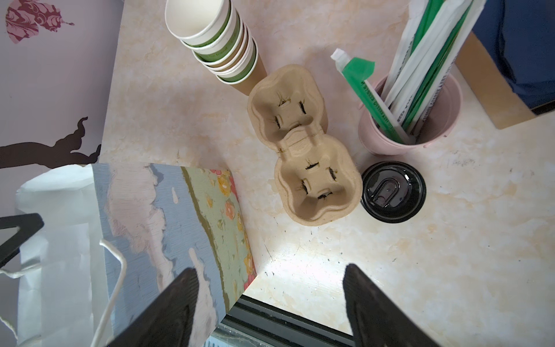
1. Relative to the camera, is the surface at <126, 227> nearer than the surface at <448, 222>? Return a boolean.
True
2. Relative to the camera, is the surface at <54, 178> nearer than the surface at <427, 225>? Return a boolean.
True
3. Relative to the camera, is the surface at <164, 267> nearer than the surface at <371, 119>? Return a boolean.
True
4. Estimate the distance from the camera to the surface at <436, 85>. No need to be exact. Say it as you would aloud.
Twenty-two centimetres
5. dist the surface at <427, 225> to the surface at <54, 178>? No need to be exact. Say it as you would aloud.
Forty-nine centimetres
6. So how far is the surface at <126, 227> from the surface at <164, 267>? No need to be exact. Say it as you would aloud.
Six centimetres
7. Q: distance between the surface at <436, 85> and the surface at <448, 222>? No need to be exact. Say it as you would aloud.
Twenty-one centimetres
